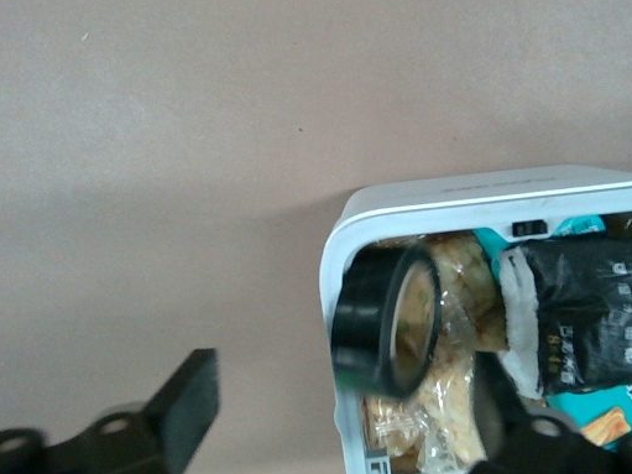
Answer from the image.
distance, fingertips to the black tape roll near (386, 322): 30 mm
